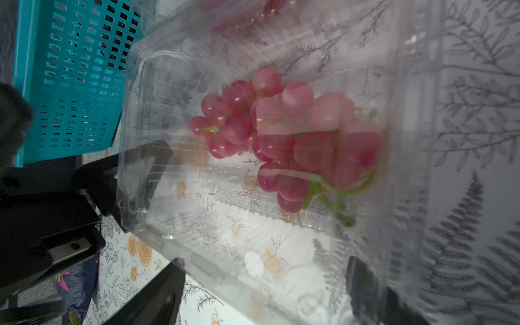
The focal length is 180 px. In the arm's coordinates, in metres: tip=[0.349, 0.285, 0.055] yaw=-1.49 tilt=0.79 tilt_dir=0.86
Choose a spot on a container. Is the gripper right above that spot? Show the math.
Container: pixel (268, 251)
Spot straight below the gripper: (297, 243)
Error right in the picture ≈ -0.025 m
Error up in the picture ≈ -0.010 m
Picture right, in the arm's axes = (cos(yaw), sin(yaw)) = (cos(-1.49), sin(-1.49)) = (0.081, -0.997)
Picture up, in the arm's axes = (-sin(yaw), cos(yaw)) = (0.997, 0.081)
Move = error right * picture right + error up * picture up = -0.025 * (0.081, -0.997) + (-0.010) * (0.997, 0.081) = (-0.012, 0.024) m
Target = tip + move = (0.349, 0.285) + (-0.012, 0.024) = (0.337, 0.309) m
Distance to move = sqrt((-0.012)^2 + 0.024^2) = 0.027 m
Lined up (within 0.02 m)? 0.027 >= 0.02, so no
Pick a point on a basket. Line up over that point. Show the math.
Basket: pixel (76, 37)
Spot straight below the gripper: (297, 243)
Error right in the picture ≈ -0.252 m
Error up in the picture ≈ 0.199 m
Picture right, in the arm's axes = (cos(yaw), sin(yaw)) = (cos(-1.49), sin(-1.49)) = (0.081, -0.997)
Picture up, in the arm's axes = (-sin(yaw), cos(yaw)) = (0.997, 0.081)
Move = error right * picture right + error up * picture up = -0.252 * (0.081, -0.997) + 0.199 * (0.997, 0.081) = (0.178, 0.267) m
Target = tip + move = (0.349, 0.285) + (0.178, 0.267) = (0.527, 0.552) m
Distance to move = sqrt(0.178^2 + 0.267^2) = 0.321 m
Already lined up (within 0.02 m)? 0.321 >= 0.02, so no
